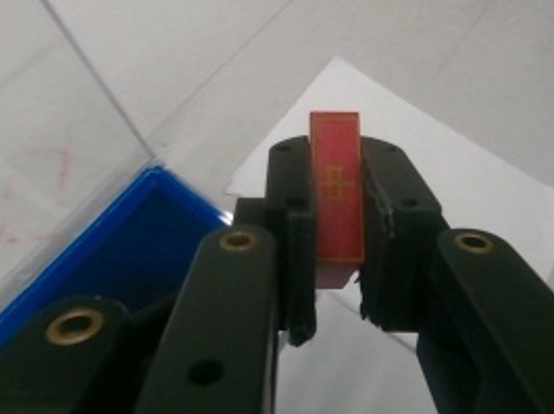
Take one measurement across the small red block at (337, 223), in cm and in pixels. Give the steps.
Actual span ≈ 4.4 cm
Opposite edges: (334, 112), (339, 287)
Span in pixels = sqrt((339 - 334)^2 + (287 - 112)^2) = 175 px
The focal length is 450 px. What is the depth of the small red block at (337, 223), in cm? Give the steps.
Distance = focal length * actual span / span in pixels = 450 * 4.4 / 175 = 11.3 cm
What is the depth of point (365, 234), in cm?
10.1
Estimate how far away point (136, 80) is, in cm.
22.5
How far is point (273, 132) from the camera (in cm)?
22.1
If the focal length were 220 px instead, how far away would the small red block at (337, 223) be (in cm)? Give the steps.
Distance = focal length * actual span / span in pixels = 220 * 4.4 / 175 = 5.5 cm
